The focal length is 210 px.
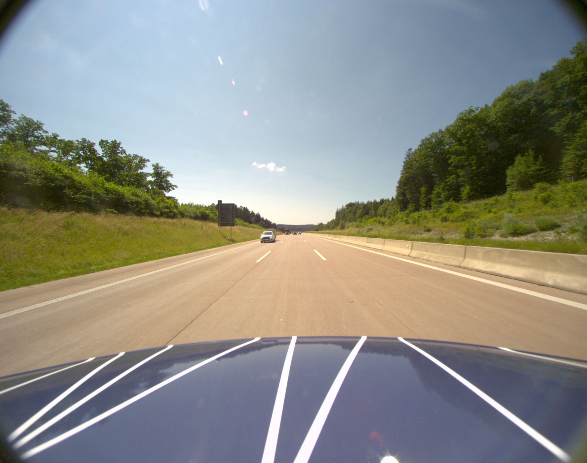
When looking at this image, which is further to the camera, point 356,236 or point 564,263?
point 356,236

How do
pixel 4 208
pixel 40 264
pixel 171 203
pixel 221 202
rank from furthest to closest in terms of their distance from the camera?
pixel 221 202
pixel 171 203
pixel 4 208
pixel 40 264

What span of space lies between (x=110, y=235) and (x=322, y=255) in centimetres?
1679

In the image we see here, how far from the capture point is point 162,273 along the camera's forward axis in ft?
28.8

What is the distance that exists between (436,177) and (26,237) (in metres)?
97.4

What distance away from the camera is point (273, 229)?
3551 cm

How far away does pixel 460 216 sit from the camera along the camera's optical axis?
43192mm

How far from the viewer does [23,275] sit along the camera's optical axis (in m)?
8.74

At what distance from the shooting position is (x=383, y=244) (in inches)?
580

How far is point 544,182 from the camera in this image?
145 feet

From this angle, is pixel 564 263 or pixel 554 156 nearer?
pixel 564 263

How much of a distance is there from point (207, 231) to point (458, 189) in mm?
72987

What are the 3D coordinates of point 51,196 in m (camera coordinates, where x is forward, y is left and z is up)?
(15.78, 18.62, 2.89)

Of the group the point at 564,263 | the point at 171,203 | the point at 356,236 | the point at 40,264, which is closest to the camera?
the point at 564,263

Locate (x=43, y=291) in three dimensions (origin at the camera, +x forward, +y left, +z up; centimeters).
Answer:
(647, 787, -182)

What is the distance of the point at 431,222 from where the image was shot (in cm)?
5368

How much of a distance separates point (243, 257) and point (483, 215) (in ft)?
155

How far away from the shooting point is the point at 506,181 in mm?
54031

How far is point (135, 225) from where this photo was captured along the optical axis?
2037 cm

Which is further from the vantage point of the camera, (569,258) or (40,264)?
(40,264)

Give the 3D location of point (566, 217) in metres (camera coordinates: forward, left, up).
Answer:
(26.38, -34.82, 2.06)

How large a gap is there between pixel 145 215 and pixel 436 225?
5717cm

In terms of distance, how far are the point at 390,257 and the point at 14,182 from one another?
24.7 metres
